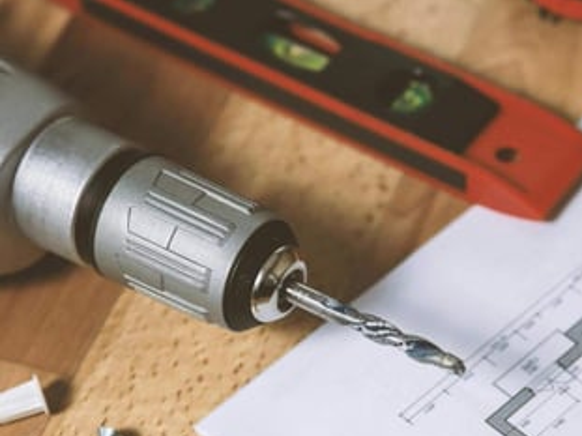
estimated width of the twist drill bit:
8 mm
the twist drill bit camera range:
562 mm
